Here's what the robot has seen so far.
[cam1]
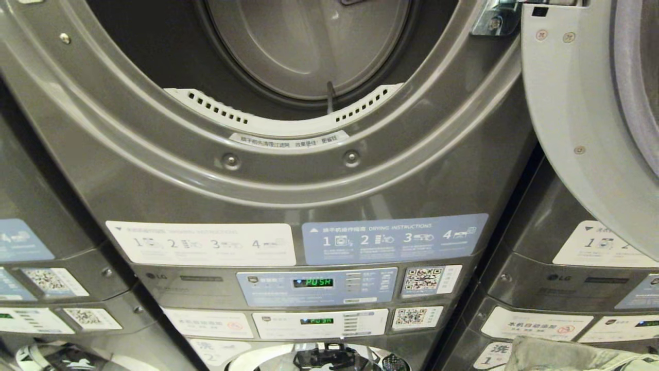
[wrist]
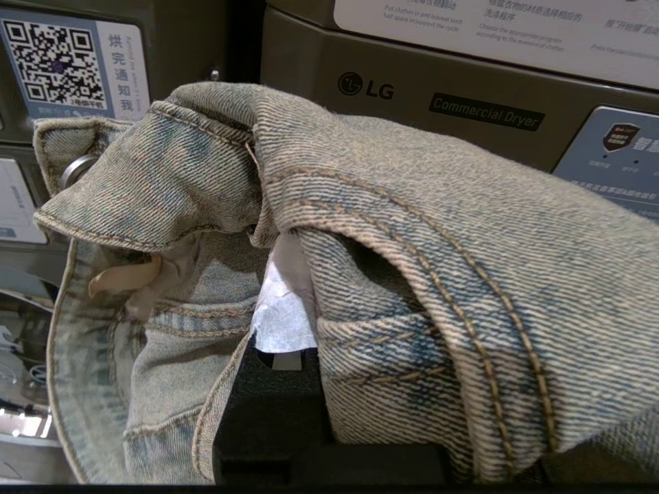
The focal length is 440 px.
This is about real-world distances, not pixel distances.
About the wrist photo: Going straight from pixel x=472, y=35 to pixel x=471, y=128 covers 6.4 cm.
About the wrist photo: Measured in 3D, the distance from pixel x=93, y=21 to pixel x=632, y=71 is 34.7 cm.
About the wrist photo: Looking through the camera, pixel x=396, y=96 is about 30.6 cm away.
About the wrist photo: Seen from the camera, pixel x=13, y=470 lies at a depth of 94.5 cm.
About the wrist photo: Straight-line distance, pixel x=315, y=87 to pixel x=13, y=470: 112.9 cm.
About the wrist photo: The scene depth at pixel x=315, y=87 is 30.7 cm.
